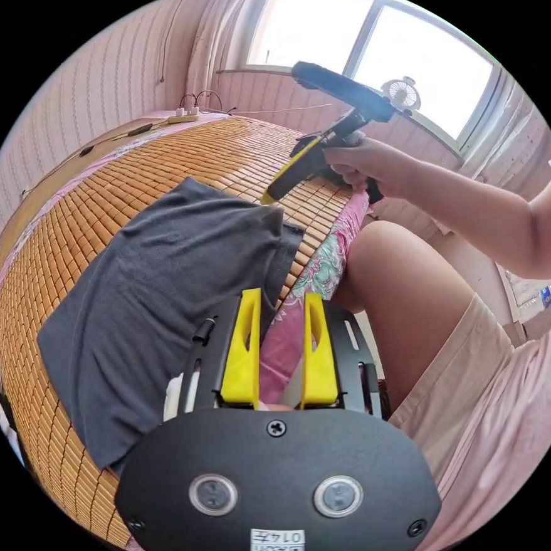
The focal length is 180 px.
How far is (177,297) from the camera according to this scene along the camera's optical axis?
259 millimetres

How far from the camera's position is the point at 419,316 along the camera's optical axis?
0.229 m

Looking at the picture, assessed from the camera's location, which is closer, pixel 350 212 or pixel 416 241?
pixel 416 241

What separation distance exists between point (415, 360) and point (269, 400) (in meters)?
0.249

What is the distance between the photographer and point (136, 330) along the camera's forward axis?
21.9 centimetres

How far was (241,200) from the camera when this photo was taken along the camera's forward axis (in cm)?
38.0

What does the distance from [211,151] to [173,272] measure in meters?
0.578

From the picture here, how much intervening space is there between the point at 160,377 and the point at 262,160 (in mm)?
689

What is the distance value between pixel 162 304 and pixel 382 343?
0.403 meters

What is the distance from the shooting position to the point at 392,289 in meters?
0.295

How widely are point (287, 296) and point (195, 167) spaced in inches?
21.02

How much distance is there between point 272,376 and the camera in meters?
0.248

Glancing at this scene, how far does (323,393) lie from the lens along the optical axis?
0.057 metres

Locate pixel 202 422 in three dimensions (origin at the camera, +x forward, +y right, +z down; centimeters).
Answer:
(4.2, -2.5, 4.7)

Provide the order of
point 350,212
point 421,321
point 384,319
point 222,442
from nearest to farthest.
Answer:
point 222,442
point 421,321
point 384,319
point 350,212

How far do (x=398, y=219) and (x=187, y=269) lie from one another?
76.43 inches

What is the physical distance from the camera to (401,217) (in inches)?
57.64

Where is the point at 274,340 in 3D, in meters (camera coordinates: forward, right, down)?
(0.269, -0.002, 0.104)

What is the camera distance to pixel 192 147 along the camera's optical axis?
23.16 inches

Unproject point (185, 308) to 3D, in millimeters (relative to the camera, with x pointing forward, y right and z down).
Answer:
(253, -142, 49)

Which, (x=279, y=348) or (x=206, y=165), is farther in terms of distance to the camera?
(x=206, y=165)

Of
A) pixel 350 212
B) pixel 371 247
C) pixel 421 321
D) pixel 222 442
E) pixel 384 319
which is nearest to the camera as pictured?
pixel 222 442
